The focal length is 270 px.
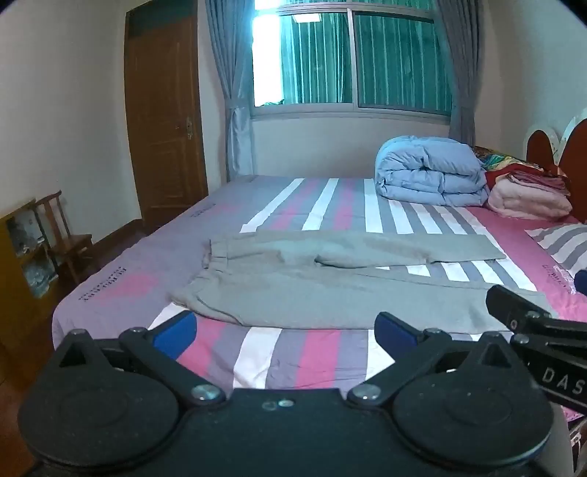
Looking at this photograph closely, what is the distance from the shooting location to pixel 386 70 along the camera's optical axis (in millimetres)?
1620

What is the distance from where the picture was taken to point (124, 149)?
7.324ft

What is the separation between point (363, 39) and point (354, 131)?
0.769 m

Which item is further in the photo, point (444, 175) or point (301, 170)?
point (301, 170)

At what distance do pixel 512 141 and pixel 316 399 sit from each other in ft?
7.441

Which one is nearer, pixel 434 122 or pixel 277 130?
pixel 434 122

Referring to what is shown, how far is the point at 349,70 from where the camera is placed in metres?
1.710

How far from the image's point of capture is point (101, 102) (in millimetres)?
1815

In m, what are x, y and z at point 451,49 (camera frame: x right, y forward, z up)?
(1.173, 1.323, 1.403)

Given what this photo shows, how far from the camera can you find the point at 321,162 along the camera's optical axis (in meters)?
1.947

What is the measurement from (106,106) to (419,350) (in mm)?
2840

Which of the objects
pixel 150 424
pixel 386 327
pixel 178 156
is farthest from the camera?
pixel 178 156

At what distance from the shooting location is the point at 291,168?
2037mm

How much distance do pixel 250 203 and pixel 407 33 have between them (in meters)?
1.755

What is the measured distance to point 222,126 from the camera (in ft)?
6.801

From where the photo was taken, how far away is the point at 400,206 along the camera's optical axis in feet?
2.974

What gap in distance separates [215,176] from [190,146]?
0.374 meters

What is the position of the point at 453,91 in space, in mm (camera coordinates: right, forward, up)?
(1192, 1484, 1108)

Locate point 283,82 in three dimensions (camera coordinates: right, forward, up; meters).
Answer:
(-0.040, 1.900, 1.280)

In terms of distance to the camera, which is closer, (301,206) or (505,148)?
(301,206)

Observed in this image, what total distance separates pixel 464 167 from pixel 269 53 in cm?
171.3

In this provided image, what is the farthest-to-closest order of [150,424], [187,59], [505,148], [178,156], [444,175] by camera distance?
[178,156] → [187,59] → [505,148] → [444,175] → [150,424]

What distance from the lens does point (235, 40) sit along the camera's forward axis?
163.8cm
